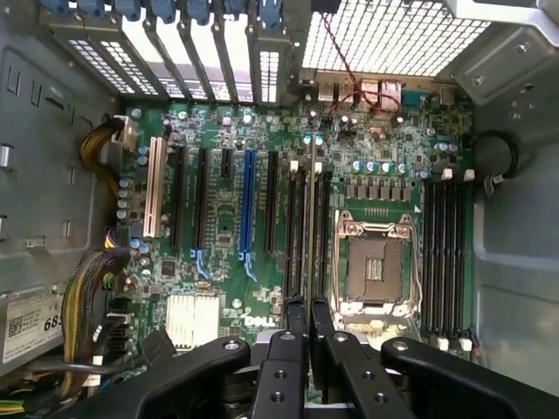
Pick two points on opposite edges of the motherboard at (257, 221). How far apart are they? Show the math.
Actual size ~ 31.9 cm
Edge pixels: (117, 224), (470, 217)
Apparent size = sqrt((470 - 117)**2 + (224 - 217)**2) = 353 px
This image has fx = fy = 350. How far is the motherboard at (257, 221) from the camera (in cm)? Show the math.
Depth = focal length * actual size / apparent size = 350 * 31.9 / 353 = 31.6 cm
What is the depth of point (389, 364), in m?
0.100
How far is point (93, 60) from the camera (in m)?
0.240
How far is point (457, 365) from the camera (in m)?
0.092
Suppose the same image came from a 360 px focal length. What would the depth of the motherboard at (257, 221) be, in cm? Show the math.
Depth = focal length * actual size / apparent size = 360 * 31.9 / 353 = 32.5 cm
